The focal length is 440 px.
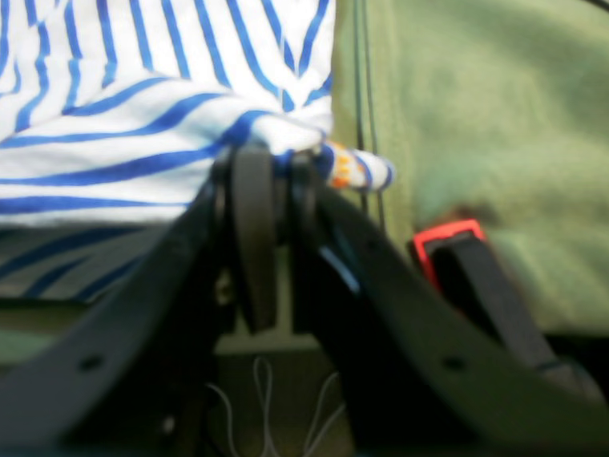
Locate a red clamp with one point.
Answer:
[447, 236]

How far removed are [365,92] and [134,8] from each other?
138 millimetres

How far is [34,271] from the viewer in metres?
0.17

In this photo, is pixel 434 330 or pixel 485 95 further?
pixel 485 95

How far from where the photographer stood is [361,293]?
0.247 feet

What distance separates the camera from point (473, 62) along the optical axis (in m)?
0.22

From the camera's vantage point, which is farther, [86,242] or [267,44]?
[267,44]

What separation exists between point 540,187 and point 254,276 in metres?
0.15

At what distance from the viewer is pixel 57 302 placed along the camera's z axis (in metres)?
0.18

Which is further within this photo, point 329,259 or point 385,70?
point 385,70

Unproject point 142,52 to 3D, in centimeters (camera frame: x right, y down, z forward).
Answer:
(-8.7, -9.4, 22.5)

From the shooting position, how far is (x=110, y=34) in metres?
0.23

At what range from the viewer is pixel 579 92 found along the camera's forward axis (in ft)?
0.69

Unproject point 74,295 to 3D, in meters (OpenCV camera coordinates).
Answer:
(-0.096, 0.028, 0.177)

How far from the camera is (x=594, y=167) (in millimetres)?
198

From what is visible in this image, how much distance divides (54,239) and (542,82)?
225 millimetres

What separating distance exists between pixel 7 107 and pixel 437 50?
8.27 inches

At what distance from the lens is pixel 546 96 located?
0.689 ft
